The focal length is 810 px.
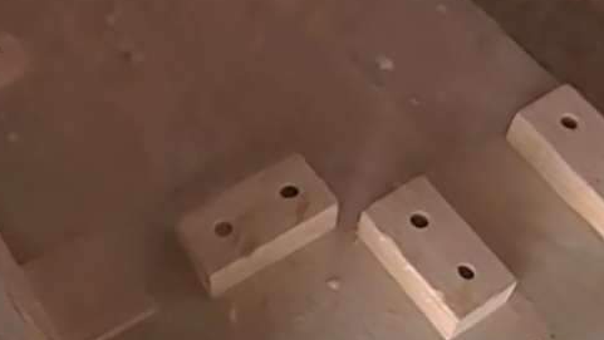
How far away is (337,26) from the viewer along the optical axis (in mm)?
510

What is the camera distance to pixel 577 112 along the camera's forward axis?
17.50 inches

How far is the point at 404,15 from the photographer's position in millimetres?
515

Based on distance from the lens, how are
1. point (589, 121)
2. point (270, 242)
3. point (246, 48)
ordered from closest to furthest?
point (270, 242) → point (589, 121) → point (246, 48)

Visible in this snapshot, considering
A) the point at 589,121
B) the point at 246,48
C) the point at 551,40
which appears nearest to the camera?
the point at 589,121

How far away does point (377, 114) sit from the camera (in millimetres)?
475

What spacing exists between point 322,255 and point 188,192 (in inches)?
3.05

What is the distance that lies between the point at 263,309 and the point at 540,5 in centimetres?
31.6

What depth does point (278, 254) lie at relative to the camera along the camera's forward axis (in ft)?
1.331

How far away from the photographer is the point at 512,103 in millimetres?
473

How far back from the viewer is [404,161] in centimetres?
45.5

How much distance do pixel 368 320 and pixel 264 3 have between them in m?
0.221

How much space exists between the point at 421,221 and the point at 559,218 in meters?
0.084

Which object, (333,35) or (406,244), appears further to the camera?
(333,35)

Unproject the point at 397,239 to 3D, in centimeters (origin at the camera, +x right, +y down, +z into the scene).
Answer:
(4.7, 3.4, 39.7)

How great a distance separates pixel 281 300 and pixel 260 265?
0.81 inches

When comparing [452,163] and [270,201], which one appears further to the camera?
[452,163]

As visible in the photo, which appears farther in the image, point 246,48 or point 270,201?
point 246,48

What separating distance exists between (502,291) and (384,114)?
13.7 cm

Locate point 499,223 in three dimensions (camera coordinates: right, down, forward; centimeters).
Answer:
(10.7, 2.9, 43.5)

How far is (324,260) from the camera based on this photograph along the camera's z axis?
0.418 m

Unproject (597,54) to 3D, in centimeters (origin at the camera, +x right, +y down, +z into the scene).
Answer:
(19.9, -7.8, 55.3)

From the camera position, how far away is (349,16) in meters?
0.514
